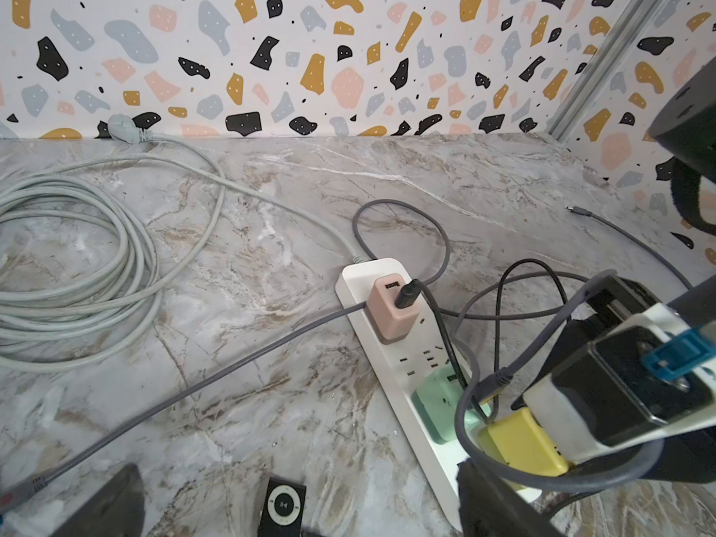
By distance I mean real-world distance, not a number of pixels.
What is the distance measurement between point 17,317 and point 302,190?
1.116 feet

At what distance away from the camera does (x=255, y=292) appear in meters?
0.348

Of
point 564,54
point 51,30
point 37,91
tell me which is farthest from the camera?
point 564,54

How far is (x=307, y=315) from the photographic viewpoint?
1.147 feet

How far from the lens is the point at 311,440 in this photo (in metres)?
0.274

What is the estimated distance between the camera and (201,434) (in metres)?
0.249

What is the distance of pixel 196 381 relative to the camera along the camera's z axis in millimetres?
273

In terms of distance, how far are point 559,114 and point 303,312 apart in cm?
73.5

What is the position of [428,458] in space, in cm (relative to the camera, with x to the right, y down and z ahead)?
(5.2, 14.0, 28.0)

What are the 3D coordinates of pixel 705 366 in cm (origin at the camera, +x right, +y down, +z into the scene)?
(12.6, 3.4, 15.2)

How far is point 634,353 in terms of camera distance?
150mm

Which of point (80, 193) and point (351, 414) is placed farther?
point (80, 193)

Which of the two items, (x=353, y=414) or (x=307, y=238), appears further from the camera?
(x=307, y=238)

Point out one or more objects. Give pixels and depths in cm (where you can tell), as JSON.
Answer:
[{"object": "coiled white cord", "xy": [35, 282]}, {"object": "grey cable", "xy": [187, 391]}, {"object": "bench", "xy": [238, 218], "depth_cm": 41.1}, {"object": "power strip", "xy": [394, 374], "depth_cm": 30.3}]

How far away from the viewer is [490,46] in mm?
636

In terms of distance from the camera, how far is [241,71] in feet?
1.557

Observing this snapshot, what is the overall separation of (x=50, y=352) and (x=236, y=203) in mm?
252

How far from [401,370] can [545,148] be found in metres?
0.629
